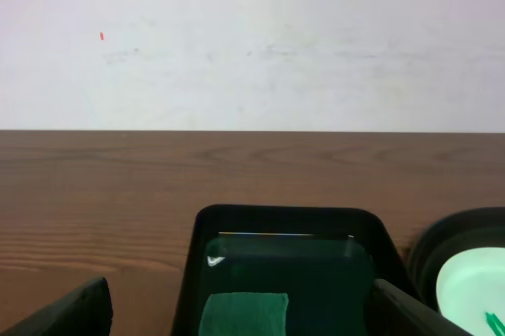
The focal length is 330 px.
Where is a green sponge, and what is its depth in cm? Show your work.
Pixel: (241, 329)
Opposite edges: (199, 326), (285, 326)
Size in pixels = 285 - 199 = 86 px
Real size ≈ 6.3 cm
Depth = focal length × real size / size in pixels = 330 × 6.3 / 86 = 24.2 cm
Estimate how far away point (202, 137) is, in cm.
58.6
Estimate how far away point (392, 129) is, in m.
0.614
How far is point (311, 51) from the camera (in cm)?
53.7
